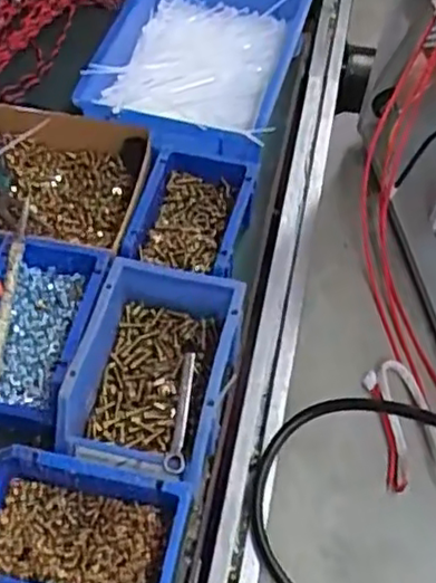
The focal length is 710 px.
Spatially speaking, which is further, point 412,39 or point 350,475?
point 412,39

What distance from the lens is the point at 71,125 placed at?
0.754m

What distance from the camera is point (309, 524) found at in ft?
2.005

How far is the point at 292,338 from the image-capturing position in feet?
2.298

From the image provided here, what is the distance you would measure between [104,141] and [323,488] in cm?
42.1

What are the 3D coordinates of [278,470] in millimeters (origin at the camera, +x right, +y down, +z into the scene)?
(53, 158, 631)

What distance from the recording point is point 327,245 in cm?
79.3

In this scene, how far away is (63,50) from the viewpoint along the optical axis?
35.37 inches

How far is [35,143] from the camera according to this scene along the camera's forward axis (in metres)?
0.768

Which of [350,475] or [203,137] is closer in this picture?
[350,475]

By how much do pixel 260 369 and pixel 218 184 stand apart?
7.48 inches

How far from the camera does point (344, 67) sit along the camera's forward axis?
956mm

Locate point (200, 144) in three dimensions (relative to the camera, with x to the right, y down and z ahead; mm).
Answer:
(-18, -151, 726)

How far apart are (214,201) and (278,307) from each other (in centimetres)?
12.7

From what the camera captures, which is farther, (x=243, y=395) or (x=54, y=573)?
(x=243, y=395)

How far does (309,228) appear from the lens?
0.800 metres

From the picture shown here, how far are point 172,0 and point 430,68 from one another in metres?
0.347

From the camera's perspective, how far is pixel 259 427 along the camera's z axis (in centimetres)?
67.0

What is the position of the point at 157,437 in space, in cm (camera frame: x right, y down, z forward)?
(-5.0, 12.0, 58.7)

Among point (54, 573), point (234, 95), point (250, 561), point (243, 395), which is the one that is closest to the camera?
point (54, 573)

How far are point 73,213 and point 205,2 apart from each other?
34.8 cm

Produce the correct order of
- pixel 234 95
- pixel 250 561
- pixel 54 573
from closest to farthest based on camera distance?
pixel 54 573
pixel 250 561
pixel 234 95

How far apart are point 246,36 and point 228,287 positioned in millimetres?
403
